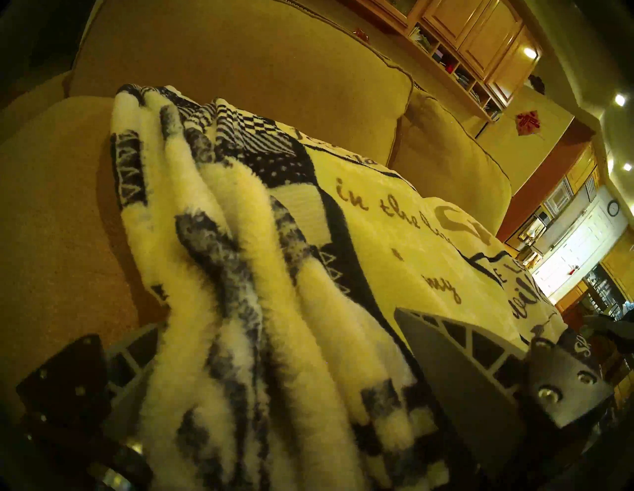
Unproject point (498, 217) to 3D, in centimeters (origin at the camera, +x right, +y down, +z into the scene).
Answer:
(63.2, -9.8, 76.9)

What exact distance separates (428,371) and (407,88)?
607mm

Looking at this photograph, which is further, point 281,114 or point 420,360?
point 281,114

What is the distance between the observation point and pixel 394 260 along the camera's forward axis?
0.169 meters

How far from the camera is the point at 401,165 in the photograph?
57.8 centimetres

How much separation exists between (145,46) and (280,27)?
213 millimetres

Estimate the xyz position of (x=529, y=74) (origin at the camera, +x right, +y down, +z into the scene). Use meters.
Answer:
(2.109, -1.709, 1.783)

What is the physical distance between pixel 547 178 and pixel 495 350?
3.982 meters

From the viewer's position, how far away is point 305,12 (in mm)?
365

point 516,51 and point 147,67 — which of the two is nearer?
point 147,67

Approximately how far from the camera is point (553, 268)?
12.337 ft

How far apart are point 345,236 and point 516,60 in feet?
9.613

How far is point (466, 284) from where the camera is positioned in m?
0.223

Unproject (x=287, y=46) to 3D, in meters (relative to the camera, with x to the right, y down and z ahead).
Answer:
(-0.047, -0.322, 0.348)

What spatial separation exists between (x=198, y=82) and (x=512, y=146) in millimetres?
3075

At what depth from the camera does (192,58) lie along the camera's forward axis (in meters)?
0.300

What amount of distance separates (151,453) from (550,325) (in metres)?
0.451

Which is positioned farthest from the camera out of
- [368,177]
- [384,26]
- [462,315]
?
[384,26]

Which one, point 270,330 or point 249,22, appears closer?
point 270,330

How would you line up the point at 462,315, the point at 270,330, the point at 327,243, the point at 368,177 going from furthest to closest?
the point at 368,177
the point at 462,315
the point at 327,243
the point at 270,330

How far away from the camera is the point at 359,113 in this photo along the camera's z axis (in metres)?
0.435

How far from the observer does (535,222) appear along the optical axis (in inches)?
113.09

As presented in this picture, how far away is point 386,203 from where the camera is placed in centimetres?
25.3
